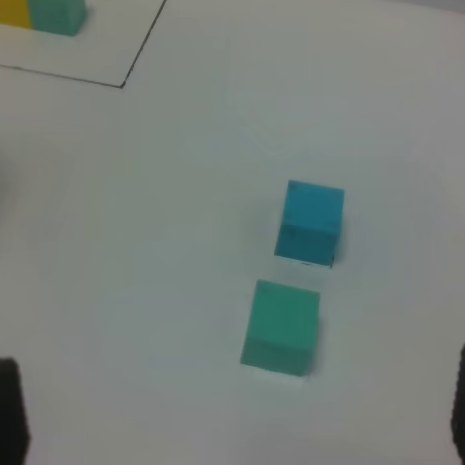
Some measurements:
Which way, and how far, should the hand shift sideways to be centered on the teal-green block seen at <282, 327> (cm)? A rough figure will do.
4 cm to the right
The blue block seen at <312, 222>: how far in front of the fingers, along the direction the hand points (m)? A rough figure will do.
~0.27 m
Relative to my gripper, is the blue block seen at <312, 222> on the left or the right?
right
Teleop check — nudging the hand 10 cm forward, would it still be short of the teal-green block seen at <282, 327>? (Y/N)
Y
